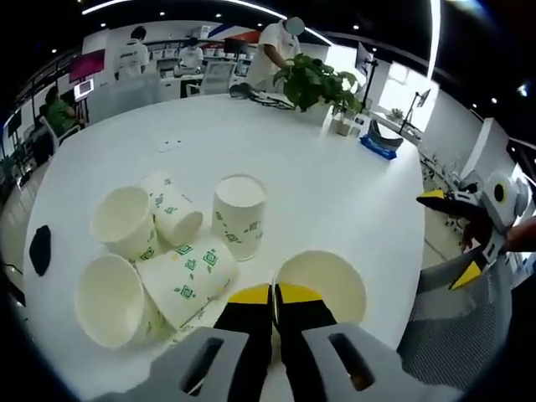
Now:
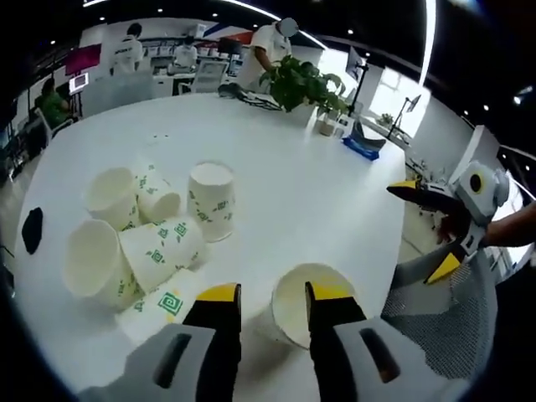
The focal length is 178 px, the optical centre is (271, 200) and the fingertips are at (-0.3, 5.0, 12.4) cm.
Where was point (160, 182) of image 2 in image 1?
[179, 200]
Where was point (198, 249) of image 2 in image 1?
[230, 275]
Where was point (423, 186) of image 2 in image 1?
[450, 195]
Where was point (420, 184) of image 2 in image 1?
[447, 194]
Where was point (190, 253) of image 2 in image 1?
[222, 282]
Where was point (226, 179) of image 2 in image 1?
[258, 198]
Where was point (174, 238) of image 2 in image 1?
[204, 269]
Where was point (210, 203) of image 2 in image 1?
[241, 225]
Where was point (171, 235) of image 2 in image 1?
[200, 266]
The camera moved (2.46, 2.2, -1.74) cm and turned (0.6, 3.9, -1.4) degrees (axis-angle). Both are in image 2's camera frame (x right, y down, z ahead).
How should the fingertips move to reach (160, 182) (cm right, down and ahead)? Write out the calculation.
Match in image 1: (179, 200)
Lens distortion: too large to triangulate
Depth by eye: about 19.5 cm
Right of the camera: about -14.3 cm
Down from the camera: about -2.3 cm
Offset = (right, down, depth) - fingertips = (-14.3, -2.3, 19.5) - (-0.3, 5.0, 12.4) = (-14.0, -7.3, 7.1) cm
Between the fingers? no
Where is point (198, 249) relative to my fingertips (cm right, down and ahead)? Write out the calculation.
Match in image 1: (230, 275)
Lens distortion: too large to triangulate
Depth by eye: about 16.8 cm
Right of the camera: about -7.5 cm
Down from the camera: about 5.0 cm
Offset = (right, down, depth) - fingertips = (-7.5, 5.0, 16.8) - (-0.3, 5.0, 12.4) = (-7.2, 0.0, 4.4) cm
Between the fingers? no
